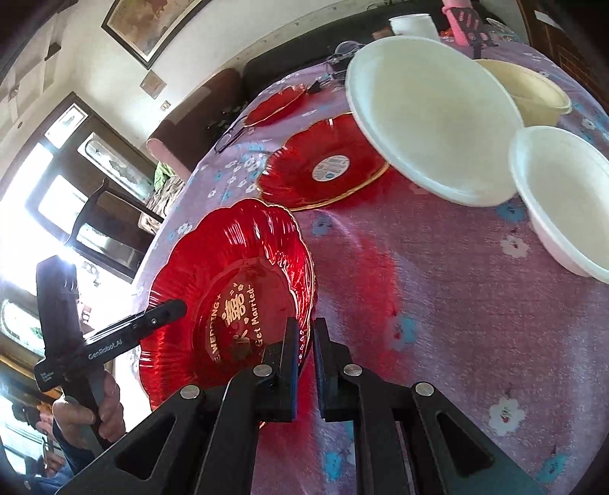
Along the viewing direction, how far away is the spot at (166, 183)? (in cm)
230.6cm
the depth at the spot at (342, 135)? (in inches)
9.7in
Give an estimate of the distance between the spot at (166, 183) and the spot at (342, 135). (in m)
2.736m
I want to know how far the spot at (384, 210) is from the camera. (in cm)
17.8cm
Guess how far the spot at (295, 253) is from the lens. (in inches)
6.5in
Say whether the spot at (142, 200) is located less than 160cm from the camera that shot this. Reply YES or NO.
NO
